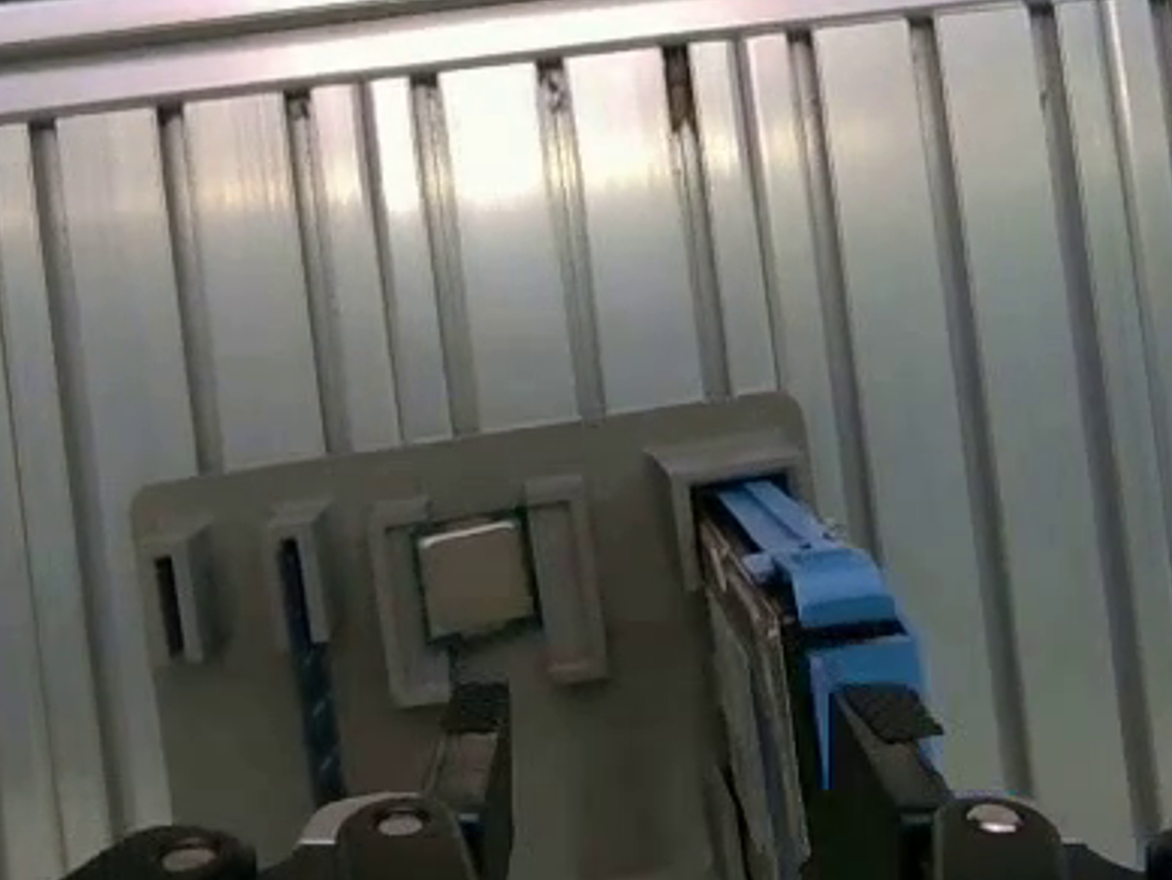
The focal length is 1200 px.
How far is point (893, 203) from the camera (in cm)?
38.3
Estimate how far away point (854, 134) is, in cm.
38.3
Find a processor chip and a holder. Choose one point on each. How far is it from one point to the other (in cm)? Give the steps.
Processor chip: pixel (477, 583), depth ≈ 35.5 cm
Holder: pixel (245, 531), depth ≈ 36.0 cm
Difference in the image plane ≈ 7.2 cm
Depth difference = 36.0 - 35.5 = 0.5 cm
Straight-line distance = √(difference in the image plane² + depth difference²) = √(7.2² + 0.5²) = 7.2 cm
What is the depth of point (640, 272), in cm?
37.9
